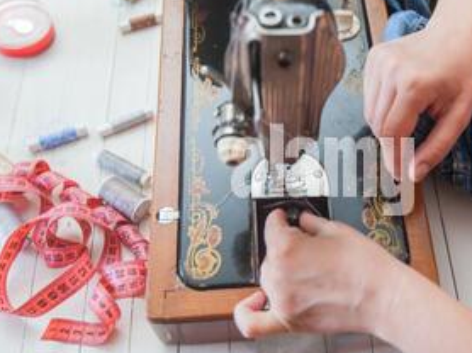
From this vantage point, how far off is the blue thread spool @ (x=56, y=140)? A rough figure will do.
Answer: 45 in.
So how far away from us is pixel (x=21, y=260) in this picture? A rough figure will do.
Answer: 42 in.
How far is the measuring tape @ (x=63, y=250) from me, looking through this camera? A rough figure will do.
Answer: 42 in.
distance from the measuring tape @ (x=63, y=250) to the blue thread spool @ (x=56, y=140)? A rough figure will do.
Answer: 5 in.
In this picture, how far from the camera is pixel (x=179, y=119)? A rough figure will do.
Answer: 42 in.
